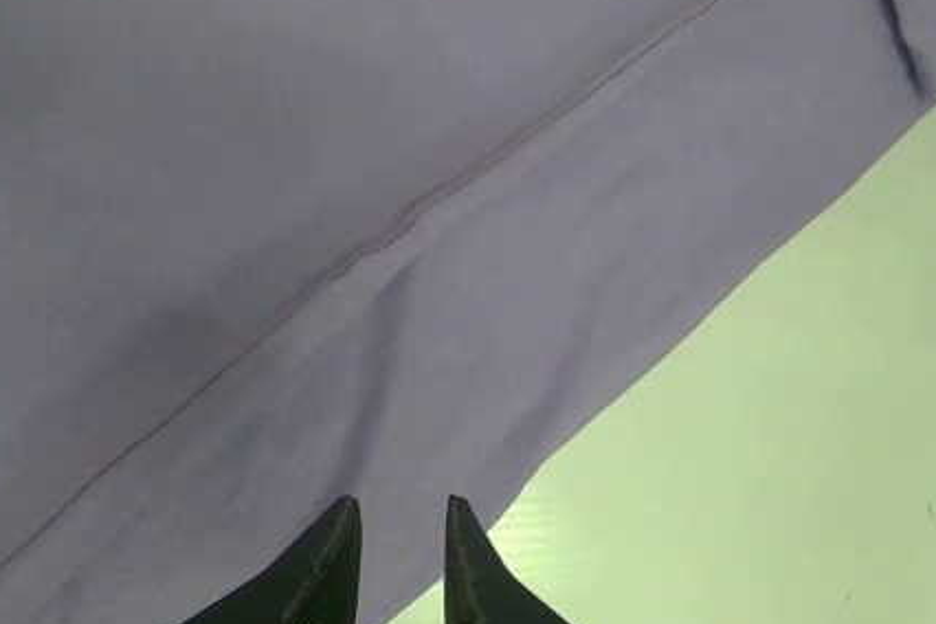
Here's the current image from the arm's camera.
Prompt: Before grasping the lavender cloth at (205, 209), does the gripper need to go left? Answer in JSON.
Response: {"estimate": true}

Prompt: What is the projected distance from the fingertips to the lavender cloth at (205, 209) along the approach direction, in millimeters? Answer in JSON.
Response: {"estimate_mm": 101}

